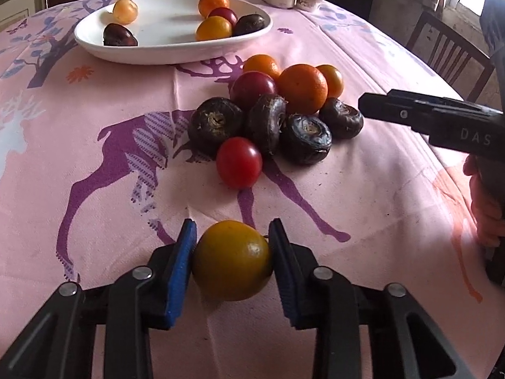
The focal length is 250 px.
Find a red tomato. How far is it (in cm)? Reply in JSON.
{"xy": [239, 161], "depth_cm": 14.4}
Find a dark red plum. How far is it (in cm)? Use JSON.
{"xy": [253, 87], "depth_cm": 18.0}
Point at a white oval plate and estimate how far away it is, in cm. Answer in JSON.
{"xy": [162, 53], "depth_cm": 20.0}
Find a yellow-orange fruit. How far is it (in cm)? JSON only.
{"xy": [232, 265], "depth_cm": 9.4}
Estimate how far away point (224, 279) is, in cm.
9.3
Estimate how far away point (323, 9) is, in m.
0.475
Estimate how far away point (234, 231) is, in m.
0.103
